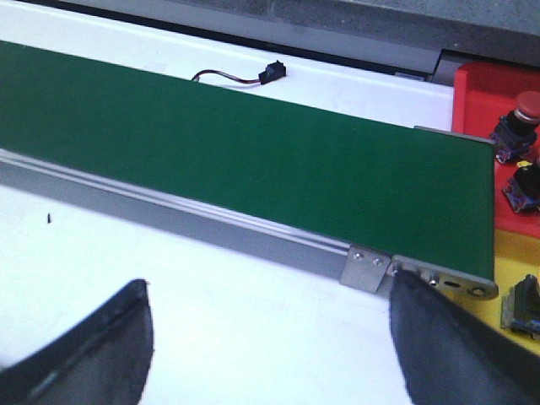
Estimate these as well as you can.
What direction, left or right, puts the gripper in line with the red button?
From what I can see, right.
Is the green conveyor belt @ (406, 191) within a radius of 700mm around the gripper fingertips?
Yes
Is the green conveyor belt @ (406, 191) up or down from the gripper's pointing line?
Go down.
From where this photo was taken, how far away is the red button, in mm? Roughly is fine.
Around 421mm.
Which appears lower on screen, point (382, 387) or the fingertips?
In the photo, point (382, 387) appears lower than the fingertips.
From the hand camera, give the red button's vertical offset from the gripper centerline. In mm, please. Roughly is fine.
Nudge it 10mm up.
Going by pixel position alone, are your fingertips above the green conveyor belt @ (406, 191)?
No.
